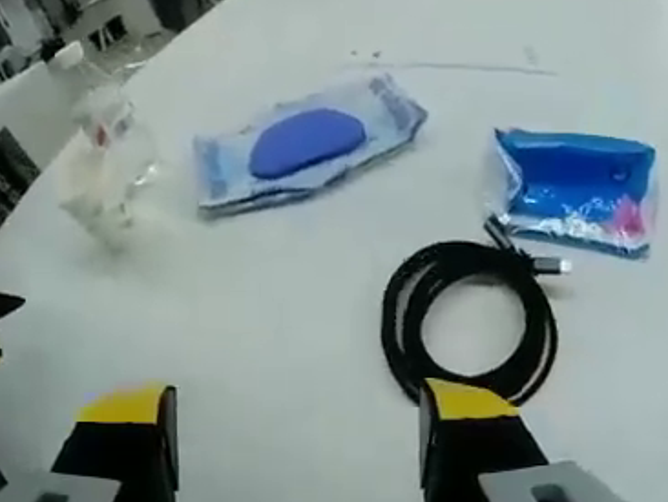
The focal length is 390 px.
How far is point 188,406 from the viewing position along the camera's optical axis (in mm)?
231

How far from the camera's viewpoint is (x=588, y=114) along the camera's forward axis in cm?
30.0

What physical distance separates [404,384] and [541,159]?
0.591 feet

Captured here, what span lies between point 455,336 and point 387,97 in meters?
0.235

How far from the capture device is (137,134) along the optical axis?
14.07 inches

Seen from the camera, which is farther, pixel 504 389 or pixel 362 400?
pixel 362 400

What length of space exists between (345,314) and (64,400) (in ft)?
0.800

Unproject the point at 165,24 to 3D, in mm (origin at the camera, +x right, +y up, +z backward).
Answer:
(-1586, 2175, -2988)

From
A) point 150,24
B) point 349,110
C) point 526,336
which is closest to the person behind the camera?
point 526,336

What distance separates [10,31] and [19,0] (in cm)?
46.7

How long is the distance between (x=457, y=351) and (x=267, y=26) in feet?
2.043

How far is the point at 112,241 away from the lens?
12.87 inches

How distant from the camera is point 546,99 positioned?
0.325 metres

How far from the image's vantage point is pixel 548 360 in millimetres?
193

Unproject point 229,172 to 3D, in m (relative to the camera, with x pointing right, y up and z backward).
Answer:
(-0.096, 0.072, -0.342)

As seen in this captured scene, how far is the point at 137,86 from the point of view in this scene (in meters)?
0.591

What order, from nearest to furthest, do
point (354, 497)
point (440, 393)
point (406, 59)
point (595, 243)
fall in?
point (440, 393) → point (354, 497) → point (595, 243) → point (406, 59)

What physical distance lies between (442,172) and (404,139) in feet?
0.143

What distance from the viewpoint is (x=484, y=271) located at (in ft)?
0.768

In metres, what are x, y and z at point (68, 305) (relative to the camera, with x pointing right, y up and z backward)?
(-0.255, -0.058, -0.309)

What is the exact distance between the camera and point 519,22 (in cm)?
43.0

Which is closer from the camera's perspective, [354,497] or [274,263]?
[354,497]

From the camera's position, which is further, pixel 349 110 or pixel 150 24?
pixel 150 24
